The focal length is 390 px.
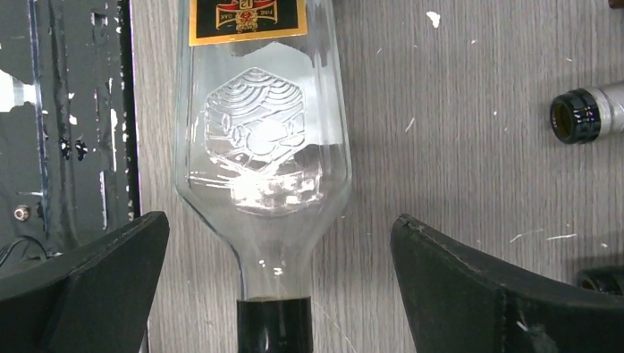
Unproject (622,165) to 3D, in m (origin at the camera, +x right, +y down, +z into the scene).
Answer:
(0.183, -0.006, 0.241)

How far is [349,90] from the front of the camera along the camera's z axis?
241mm

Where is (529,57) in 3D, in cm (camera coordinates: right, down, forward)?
(12.9, -7.1, 23.8)

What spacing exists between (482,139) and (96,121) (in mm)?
246

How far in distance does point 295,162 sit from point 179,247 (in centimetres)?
14.9

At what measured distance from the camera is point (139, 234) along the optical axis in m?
0.120

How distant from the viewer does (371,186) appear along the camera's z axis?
0.805 ft

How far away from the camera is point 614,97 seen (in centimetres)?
19.9

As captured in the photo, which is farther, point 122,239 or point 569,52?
point 569,52

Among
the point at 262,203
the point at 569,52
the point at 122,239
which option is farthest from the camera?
the point at 569,52

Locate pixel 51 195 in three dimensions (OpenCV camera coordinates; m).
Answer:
(-0.176, 0.013, 0.247)

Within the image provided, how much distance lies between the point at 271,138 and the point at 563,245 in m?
0.206

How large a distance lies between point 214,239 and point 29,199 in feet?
0.424

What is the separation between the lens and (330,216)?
14.5cm

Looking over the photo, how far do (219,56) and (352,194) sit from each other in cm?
13.2

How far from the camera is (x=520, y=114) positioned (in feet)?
0.788

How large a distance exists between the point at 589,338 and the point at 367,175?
7.50 inches

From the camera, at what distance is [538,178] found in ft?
0.796

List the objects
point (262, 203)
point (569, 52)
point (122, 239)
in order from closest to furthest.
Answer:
1. point (122, 239)
2. point (262, 203)
3. point (569, 52)

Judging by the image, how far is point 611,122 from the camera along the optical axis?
7.77 inches

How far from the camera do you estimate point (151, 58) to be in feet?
0.796

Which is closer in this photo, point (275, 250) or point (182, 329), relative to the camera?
point (275, 250)
